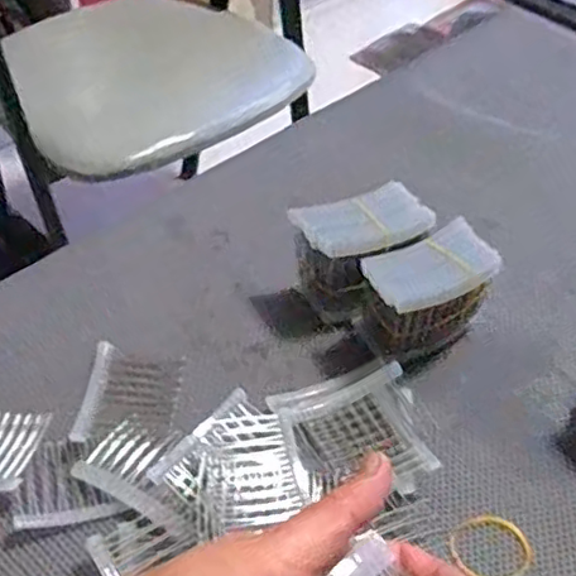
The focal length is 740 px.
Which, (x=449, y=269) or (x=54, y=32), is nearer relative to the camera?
(x=449, y=269)

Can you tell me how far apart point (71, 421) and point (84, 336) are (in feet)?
0.183

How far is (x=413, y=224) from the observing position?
0.390 meters

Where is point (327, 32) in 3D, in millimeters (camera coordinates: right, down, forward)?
(110, -697, 2137)

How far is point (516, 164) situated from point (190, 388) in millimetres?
292

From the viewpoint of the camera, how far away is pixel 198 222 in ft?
1.529

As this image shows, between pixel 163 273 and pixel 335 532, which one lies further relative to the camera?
pixel 163 273

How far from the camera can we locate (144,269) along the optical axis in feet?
1.410

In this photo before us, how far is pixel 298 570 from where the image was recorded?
0.227 m

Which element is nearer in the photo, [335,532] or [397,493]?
[335,532]

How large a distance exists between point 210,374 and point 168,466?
0.196 ft

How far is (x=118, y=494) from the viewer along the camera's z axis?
0.324 m

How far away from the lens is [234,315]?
411mm

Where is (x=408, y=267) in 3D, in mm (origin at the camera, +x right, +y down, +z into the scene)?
(60, -10, 369)

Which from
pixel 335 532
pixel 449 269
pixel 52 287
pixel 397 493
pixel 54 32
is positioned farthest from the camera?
pixel 54 32

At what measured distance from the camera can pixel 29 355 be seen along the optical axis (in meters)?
0.378

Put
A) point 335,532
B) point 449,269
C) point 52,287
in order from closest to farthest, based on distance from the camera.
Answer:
point 335,532 → point 449,269 → point 52,287

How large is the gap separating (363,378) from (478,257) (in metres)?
0.084

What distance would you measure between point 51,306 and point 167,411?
9.7 cm

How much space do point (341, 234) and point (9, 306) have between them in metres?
0.183

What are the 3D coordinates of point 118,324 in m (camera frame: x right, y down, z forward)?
(-0.091, 0.020, 0.397)

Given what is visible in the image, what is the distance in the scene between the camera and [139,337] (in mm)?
392

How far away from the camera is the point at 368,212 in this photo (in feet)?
1.285
